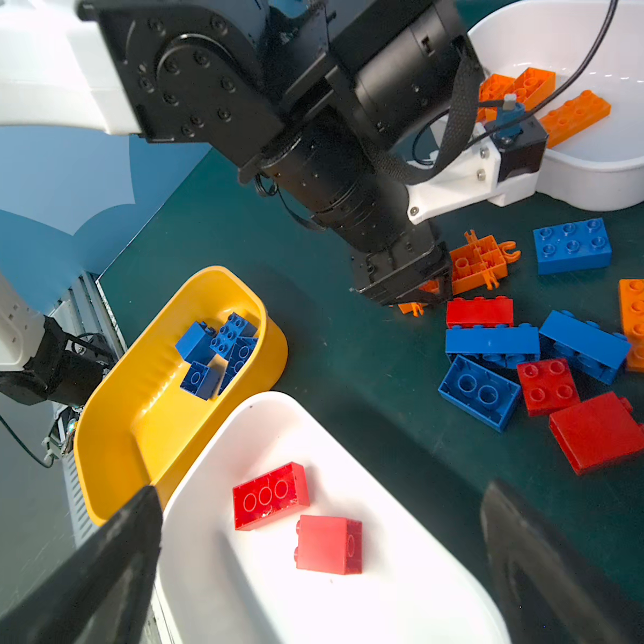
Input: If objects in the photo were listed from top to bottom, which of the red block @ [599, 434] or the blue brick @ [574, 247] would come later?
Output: the red block
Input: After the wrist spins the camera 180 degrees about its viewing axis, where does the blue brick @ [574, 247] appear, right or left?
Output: left
